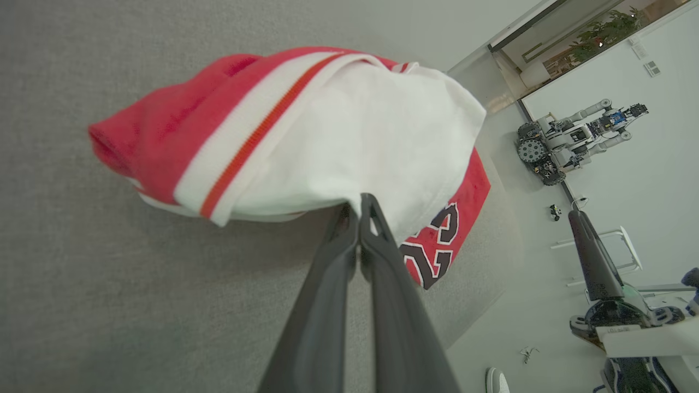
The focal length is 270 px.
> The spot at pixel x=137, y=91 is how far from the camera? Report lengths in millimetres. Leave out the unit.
153
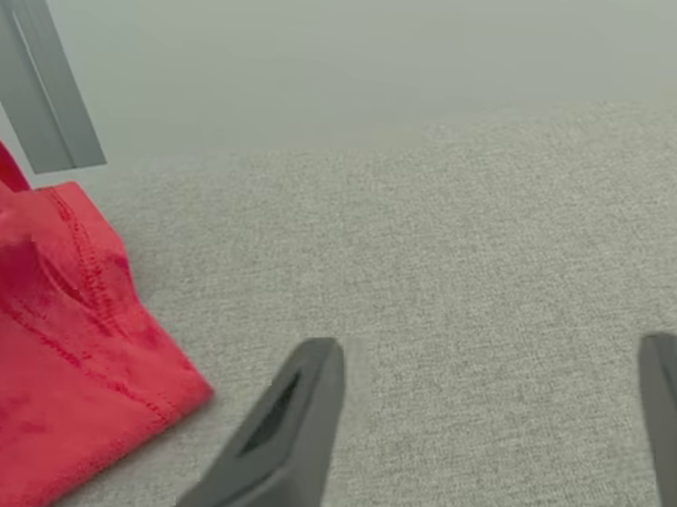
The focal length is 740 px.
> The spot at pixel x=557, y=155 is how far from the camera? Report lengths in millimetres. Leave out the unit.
384
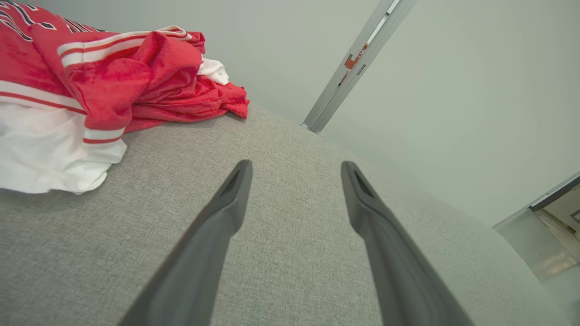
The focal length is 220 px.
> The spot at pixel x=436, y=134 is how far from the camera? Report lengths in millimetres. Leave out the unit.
748
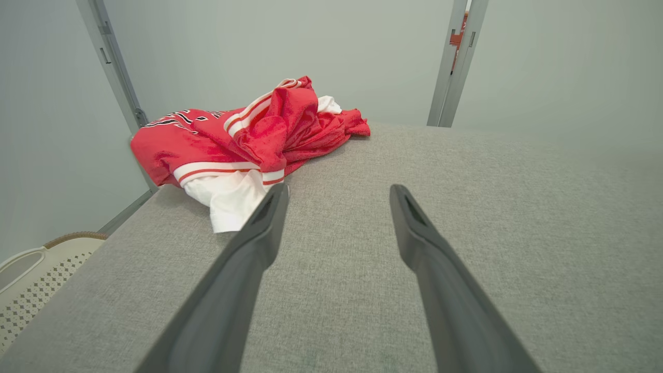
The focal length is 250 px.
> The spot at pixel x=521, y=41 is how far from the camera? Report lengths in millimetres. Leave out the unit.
595
